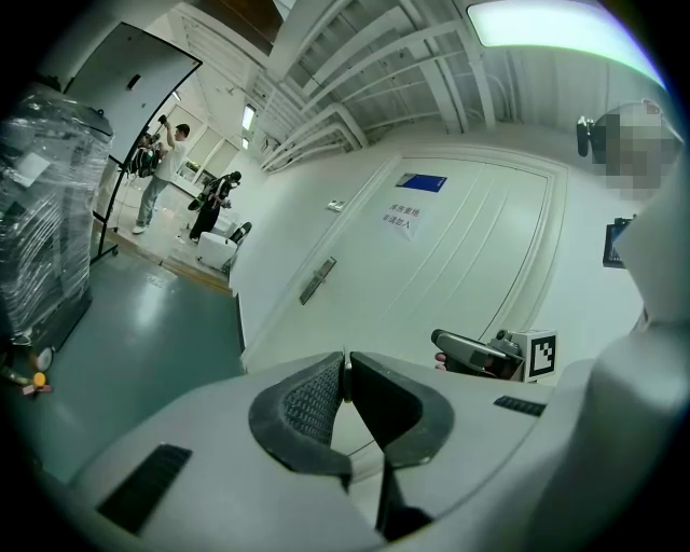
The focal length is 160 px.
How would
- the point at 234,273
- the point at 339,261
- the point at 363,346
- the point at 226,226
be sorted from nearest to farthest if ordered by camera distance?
1. the point at 363,346
2. the point at 339,261
3. the point at 234,273
4. the point at 226,226

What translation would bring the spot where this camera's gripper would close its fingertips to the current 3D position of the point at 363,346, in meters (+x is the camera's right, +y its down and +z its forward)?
(0.072, 0.249, 0.529)

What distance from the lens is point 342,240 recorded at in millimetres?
999

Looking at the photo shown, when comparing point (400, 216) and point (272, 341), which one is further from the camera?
point (272, 341)

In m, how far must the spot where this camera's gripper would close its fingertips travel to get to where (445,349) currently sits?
0.17

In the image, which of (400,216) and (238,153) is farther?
(238,153)

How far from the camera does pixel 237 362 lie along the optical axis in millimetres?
1133

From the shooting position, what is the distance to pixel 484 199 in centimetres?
54.4

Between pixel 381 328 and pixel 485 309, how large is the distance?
1.259 feet

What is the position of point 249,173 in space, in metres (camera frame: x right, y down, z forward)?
(-3.395, -3.613, 4.818)

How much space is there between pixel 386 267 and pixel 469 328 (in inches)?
16.18

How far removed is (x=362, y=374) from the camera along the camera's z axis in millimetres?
92

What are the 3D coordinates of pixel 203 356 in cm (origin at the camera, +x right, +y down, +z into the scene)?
(-110.8, 64.9, 96.2)

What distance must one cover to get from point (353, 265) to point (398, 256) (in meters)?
0.25

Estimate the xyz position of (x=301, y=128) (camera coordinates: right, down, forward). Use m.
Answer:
(-0.562, -1.893, 1.676)

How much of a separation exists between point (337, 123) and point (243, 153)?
5.45 metres

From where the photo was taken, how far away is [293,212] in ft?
5.77

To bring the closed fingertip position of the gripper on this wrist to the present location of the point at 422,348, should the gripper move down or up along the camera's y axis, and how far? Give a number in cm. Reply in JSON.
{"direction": "down", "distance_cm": 20.7}

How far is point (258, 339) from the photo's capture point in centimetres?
112.3

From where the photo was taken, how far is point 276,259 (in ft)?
4.92

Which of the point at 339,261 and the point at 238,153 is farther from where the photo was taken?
the point at 238,153

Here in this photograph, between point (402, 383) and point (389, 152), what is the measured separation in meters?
1.50

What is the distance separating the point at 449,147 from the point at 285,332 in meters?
1.55

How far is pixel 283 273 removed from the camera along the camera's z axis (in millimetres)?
1295

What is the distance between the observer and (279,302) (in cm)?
111.3

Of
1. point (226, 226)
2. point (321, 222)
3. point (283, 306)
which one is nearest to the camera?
point (283, 306)

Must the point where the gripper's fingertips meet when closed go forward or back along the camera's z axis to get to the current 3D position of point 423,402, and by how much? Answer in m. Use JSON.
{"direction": "back", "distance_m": 0.059}
